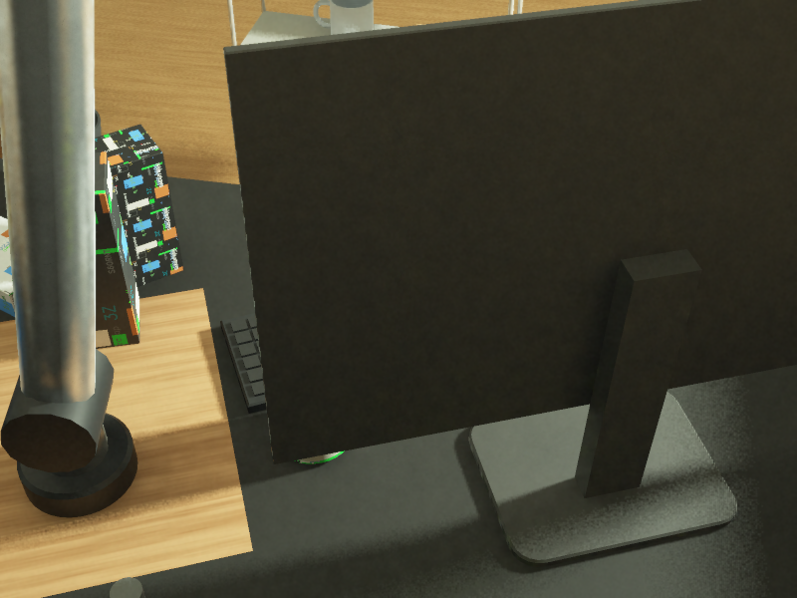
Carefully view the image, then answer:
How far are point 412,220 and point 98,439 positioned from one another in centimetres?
37.0

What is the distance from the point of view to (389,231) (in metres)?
0.69

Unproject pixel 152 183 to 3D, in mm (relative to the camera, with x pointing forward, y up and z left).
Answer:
(1076, 123, 262)

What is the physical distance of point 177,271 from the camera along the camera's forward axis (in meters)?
1.17

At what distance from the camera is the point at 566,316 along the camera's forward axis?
2.607ft

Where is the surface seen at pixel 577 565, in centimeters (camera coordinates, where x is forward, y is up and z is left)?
(89.1, -23.5, -15.8)

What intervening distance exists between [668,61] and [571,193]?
0.366 feet

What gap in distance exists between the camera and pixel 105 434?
0.93 meters

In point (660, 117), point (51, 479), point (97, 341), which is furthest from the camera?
point (97, 341)

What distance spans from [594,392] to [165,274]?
53.8 centimetres

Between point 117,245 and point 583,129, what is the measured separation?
0.52 metres

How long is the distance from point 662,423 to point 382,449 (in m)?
0.28

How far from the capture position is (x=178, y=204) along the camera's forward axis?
1.26 meters

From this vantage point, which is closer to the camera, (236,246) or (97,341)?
(97,341)

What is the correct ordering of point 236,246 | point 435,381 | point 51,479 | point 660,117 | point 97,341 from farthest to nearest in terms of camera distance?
point 236,246 > point 97,341 > point 51,479 > point 435,381 > point 660,117

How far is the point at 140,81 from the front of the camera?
3.08m

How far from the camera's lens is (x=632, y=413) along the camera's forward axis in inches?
33.80

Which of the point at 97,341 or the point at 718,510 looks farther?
the point at 97,341

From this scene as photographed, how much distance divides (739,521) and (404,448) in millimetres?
318

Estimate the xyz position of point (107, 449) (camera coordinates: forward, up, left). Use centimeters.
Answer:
(93.2, -14.0, 26.9)

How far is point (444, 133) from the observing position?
64.6 centimetres

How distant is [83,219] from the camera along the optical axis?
729 mm
